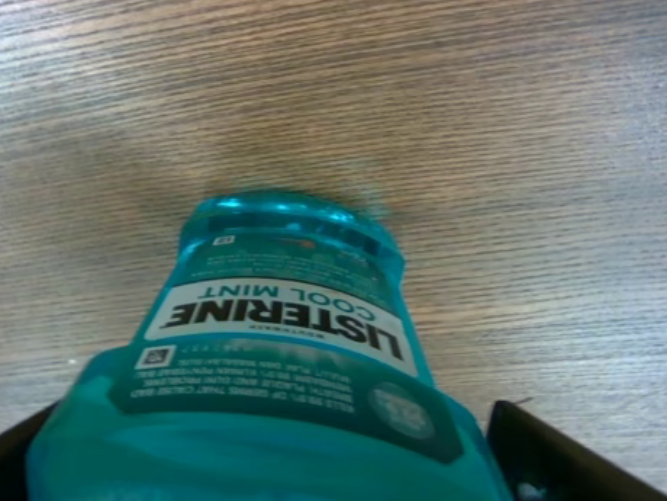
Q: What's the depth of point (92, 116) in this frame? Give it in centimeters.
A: Around 16.5 centimeters.
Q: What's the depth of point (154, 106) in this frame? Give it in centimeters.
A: Around 16.5 centimeters.
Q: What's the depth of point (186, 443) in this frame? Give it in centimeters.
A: Around 6.3 centimeters.
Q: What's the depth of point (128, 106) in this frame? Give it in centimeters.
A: Around 16.4 centimeters.
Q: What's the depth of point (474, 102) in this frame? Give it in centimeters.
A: Around 17.1 centimeters.
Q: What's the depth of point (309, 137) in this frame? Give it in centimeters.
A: Around 17.2 centimeters.
